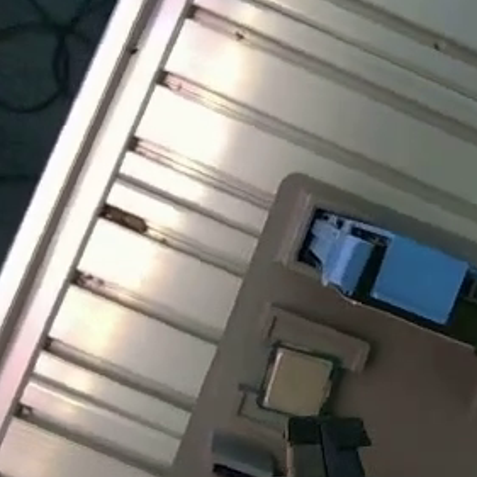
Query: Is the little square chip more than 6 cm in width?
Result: No.
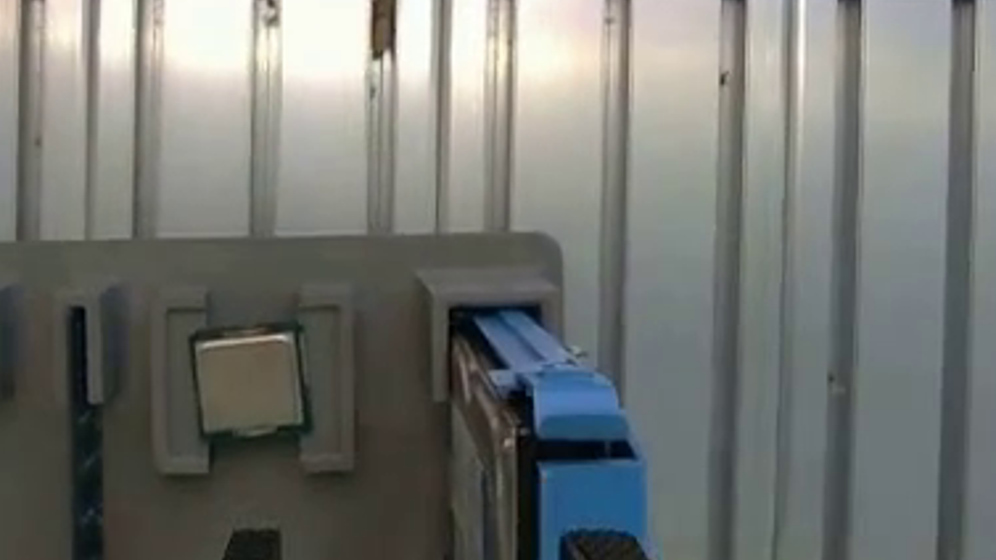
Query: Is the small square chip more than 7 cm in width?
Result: No.
